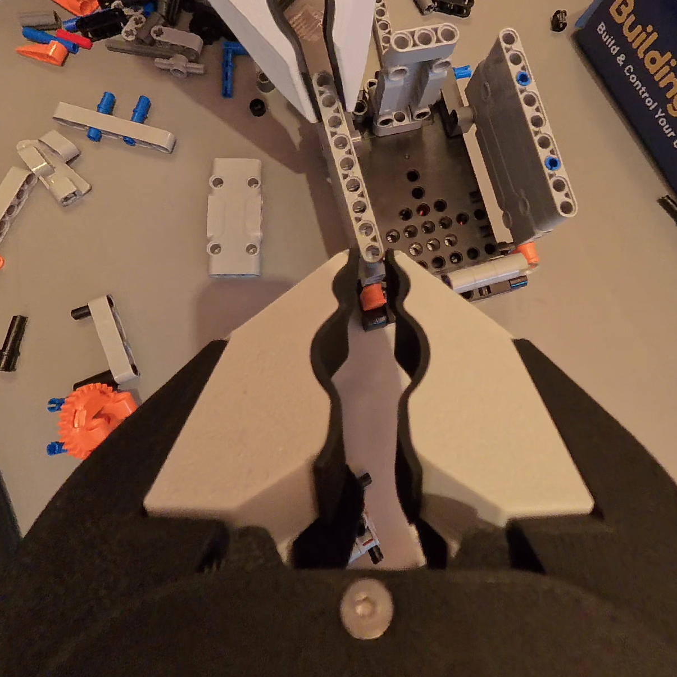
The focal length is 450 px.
The depth of pixel 123,294 is 21.3 centimetres.
The depth of pixel 504,401 is 8.0 centimetres.
The depth of pixel 422,297 is 10.6 centimetres.
The depth of pixel 284,360 is 9.0 centimetres.
The depth of pixel 396,174 is 19.2 centimetres.
The depth of pixel 222,487 is 7.0 centimetres.
From the viewpoint of this photo, pixel 369,134 is 19.3 centimetres away.
